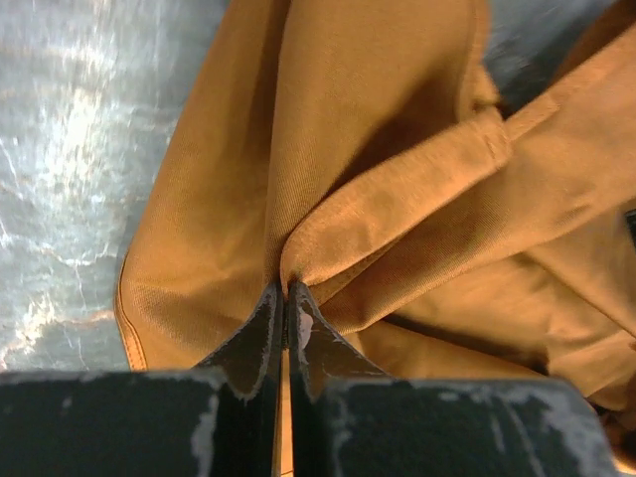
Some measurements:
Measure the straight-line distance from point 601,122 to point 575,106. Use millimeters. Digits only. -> 14
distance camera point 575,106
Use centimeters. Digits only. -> 17.2
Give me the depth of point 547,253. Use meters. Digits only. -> 0.222
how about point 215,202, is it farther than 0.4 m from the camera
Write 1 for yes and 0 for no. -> 0
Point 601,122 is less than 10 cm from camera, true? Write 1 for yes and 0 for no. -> 0
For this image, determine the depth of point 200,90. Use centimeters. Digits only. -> 14.9
